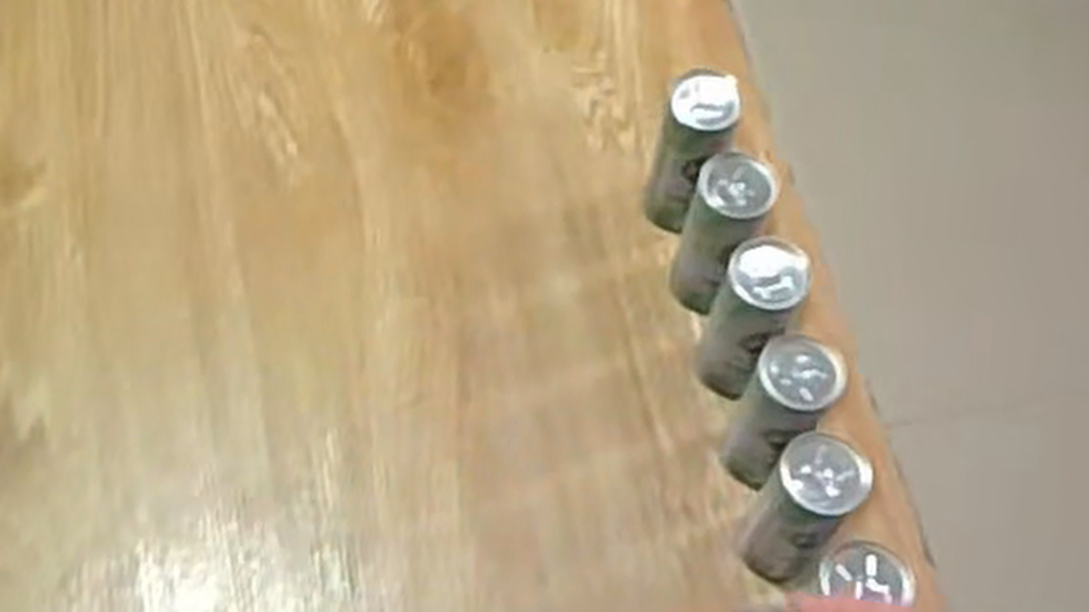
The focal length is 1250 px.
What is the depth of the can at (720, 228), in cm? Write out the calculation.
Edges: (750, 156), (688, 309)
Physical size: about 11.5 cm
Size in the image = sqrt((750 - 688)^2 + (309 - 156)^2) = 165 px
Depth = focal length * physical size / size in the image = 1250 * 11.5 / 165 = 87.1 cm
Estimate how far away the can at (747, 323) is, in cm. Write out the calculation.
Edges: (783, 241), (720, 397)
Physical size: about 11.3 cm
Size in the image = sqrt((783 - 720)^2 + (397 - 241)^2) = 168 px
Depth = focal length * physical size / size in the image = 1250 * 11.3 / 168 = 84.1 cm
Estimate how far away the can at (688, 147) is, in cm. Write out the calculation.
Edges: (713, 71), (673, 233)
Physical size: about 11.9 cm
Size in the image = sqrt((713 - 673)^2 + (233 - 71)^2) = 167 px
Depth = focal length * physical size / size in the image = 1250 * 11.9 / 167 = 89.1 cm
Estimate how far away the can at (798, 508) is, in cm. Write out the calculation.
Edges: (850, 444), (749, 570)
Physical size: about 10.1 cm
Size in the image = sqrt((850 - 749)^2 + (570 - 444)^2) = 161 px
Depth = focal length * physical size / size in the image = 1250 * 10.1 / 161 = 78.4 cm
